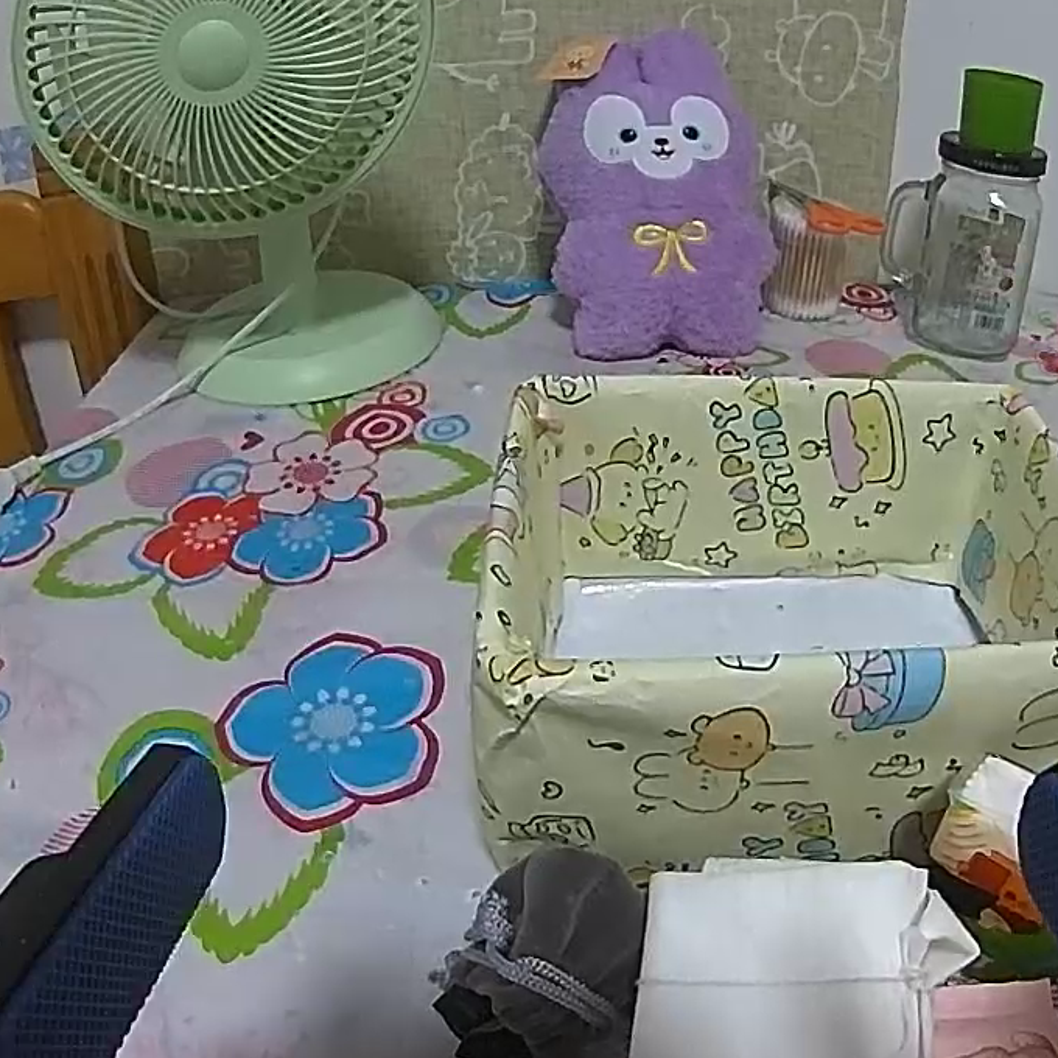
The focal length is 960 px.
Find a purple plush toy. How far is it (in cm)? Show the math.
Location: (649, 203)
Edges: (558, 211), (763, 186)
Span in the image = √((763 − 558)² + (211 − 186)²) = 207 px
Physical span ≈ 13.1 cm
Depth = focal length × physical span / span in the image = 960 × 13.1 / 207 = 60.8 cm
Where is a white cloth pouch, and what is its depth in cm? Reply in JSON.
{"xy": [778, 1027], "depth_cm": 19.1}
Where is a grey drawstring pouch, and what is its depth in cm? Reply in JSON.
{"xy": [545, 949], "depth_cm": 21.8}
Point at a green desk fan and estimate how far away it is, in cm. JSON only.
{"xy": [234, 94], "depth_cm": 39.9}
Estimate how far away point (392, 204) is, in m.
0.664
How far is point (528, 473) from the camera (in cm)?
31.1
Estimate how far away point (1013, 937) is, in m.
0.221
